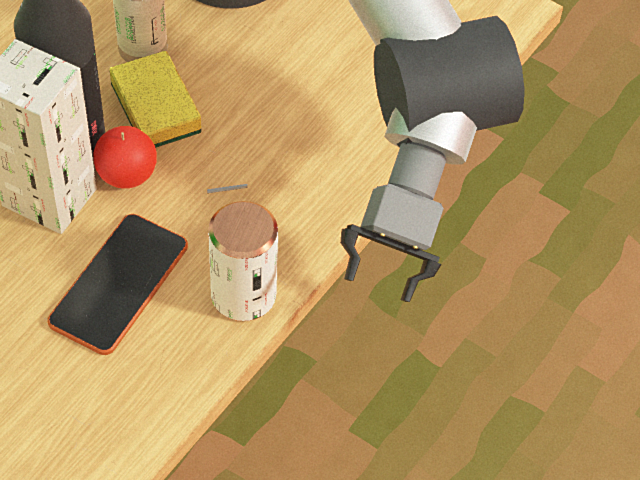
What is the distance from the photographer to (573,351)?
2402 millimetres

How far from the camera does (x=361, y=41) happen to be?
5.762 ft

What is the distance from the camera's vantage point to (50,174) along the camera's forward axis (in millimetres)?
1504

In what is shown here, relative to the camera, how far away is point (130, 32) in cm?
167.9

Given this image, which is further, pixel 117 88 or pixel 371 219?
pixel 117 88

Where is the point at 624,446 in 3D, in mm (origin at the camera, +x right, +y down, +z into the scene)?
(458, 311, 2312)

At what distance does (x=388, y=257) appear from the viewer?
8.164 feet

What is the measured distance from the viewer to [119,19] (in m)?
1.673

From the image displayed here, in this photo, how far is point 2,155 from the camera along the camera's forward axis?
1.523m

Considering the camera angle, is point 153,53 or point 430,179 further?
point 153,53

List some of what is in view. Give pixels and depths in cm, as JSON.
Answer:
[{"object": "can", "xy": [243, 260], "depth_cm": 144.5}, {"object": "phone", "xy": [117, 284], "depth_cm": 154.9}]

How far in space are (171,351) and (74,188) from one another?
20.1cm

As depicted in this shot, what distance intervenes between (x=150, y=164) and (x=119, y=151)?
37 mm

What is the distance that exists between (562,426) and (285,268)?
887mm

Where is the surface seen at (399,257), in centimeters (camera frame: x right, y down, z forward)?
(12.9, 2.8, 248.9)

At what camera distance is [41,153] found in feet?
4.861

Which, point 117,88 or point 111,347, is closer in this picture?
point 111,347

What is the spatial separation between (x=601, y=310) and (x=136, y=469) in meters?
1.183
